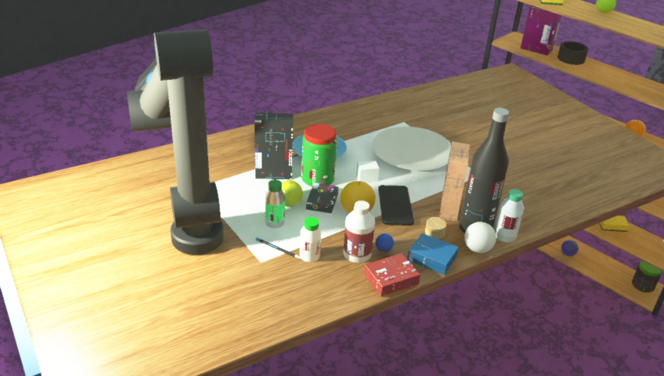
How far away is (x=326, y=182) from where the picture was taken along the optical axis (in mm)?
1644

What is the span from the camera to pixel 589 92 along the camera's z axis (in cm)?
394.8

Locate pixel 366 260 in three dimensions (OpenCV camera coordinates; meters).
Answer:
(0.072, 0.153, 1.443)

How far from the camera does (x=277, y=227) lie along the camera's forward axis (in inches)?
59.78

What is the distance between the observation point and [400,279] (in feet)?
4.474

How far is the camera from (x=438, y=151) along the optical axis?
180.5 cm

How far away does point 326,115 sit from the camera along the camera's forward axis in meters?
1.946

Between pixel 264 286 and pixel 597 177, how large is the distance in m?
0.933

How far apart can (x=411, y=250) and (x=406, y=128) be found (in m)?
0.535

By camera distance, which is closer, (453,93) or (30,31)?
(453,93)

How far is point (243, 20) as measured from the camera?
14.957 ft

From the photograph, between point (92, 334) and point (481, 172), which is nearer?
point (92, 334)

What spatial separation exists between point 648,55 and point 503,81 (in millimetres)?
2766

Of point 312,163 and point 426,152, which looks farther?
point 426,152

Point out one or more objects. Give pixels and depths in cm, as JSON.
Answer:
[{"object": "bottle", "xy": [359, 233], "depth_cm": 139.4}, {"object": "block", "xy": [367, 171], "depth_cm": 166.4}]

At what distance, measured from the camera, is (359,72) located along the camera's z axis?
13.153 ft

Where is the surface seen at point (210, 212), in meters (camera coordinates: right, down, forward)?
(-0.248, 0.050, 1.393)

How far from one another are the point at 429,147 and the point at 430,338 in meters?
0.812
